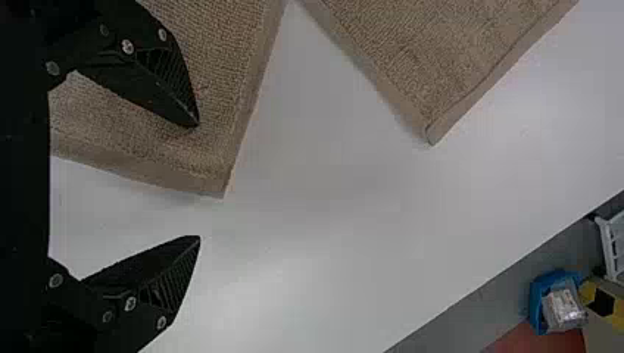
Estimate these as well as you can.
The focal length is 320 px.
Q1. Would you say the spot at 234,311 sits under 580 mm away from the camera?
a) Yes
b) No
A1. a) Yes

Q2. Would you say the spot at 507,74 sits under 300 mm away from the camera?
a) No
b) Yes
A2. b) Yes

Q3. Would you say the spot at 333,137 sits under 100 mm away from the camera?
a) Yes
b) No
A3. b) No

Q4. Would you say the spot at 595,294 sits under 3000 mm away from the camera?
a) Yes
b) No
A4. a) Yes

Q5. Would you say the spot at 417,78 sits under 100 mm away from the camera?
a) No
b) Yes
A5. a) No

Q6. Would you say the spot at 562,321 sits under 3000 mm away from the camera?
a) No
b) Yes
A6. b) Yes

